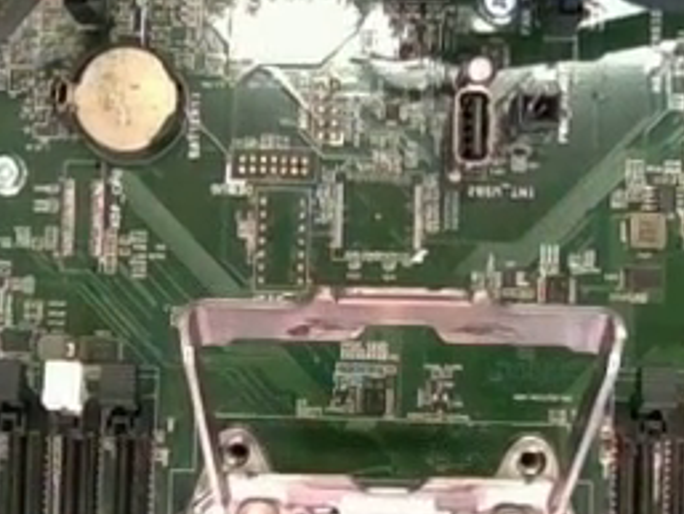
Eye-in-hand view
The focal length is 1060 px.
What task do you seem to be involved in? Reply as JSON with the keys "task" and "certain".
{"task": "inspecting or working on a computer motherboard, possibly around its metal-framed socket", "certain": false}
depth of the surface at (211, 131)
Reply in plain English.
I'd say 8.1 in.
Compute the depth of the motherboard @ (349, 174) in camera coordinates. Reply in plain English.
Maybe 8.1 in.
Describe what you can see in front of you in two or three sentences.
A green circuit board fills the view, with a round coin-cell battery at the upper left and a USB port standing near the upper right. A shiny metal frame sits at the lower centre, with dark slots on either side of it. Bright glare washes out part of the board near the top.
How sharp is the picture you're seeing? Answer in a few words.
Somewhat blurry, with low detail.
